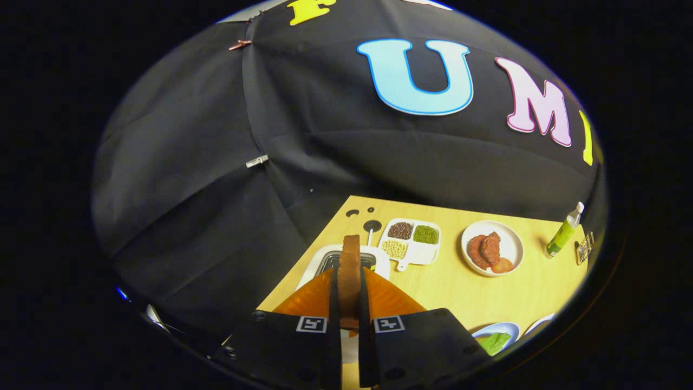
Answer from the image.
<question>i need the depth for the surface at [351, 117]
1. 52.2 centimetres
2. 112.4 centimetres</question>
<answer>1. 52.2 centimetres</answer>
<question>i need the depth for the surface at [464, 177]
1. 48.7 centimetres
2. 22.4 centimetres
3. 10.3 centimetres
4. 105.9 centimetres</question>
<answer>1. 48.7 centimetres</answer>
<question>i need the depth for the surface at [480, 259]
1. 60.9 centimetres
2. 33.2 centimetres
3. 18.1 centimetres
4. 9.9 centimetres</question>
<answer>2. 33.2 centimetres</answer>
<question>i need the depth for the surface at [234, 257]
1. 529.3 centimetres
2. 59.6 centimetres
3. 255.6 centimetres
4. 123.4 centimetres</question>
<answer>2. 59.6 centimetres</answer>
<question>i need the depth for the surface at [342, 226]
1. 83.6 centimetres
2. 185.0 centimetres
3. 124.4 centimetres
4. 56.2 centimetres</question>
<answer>4. 56.2 centimetres</answer>
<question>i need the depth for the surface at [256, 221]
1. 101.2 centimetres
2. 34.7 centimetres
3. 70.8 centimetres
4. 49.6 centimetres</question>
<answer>3. 70.8 centimetres</answer>
